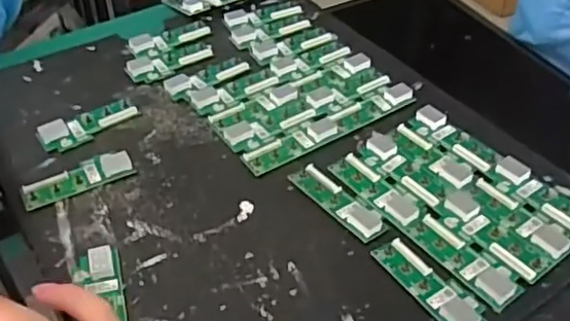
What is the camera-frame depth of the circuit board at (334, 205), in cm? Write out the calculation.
Opposite edges: (301, 169), (379, 234)
Physical size across the view ≈ 9.1 cm
Apparent size = √((379 − 301)² + (234 − 169)²) = 102 px
Focal length ≈ 610 px
Depth = focal length × physical size ÷ apparent size = 610 × 9.1 ÷ 102 = 54.4 cm
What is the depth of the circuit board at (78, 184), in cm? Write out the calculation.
Opposite edges: (22, 199), (130, 159)
Physical size across the view ≈ 10.8 cm
Apparent size = √((130 − 22)² + (199 − 159)²) = 115 px
Depth = focal length × physical size ÷ apparent size = 610 × 10.8 ÷ 115 = 57.3 cm
